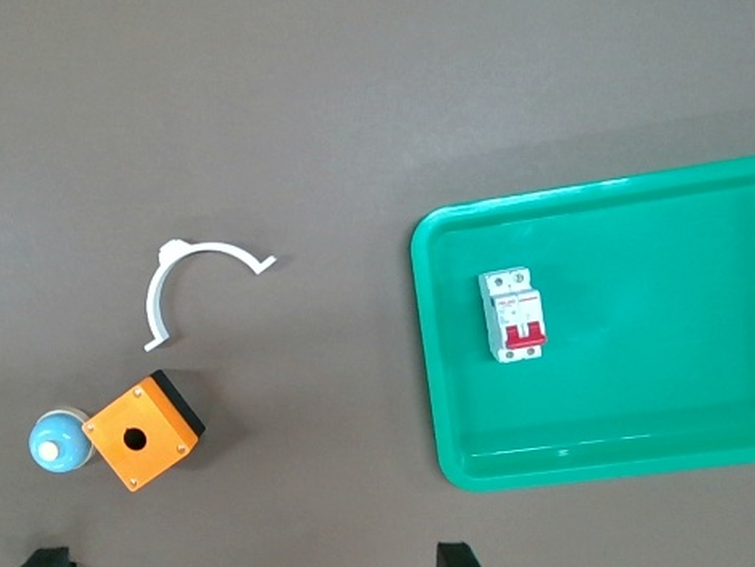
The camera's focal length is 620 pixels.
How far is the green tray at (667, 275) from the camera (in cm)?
55.1
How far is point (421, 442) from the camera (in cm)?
59.7
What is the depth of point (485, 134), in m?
0.543
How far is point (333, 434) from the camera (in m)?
0.605
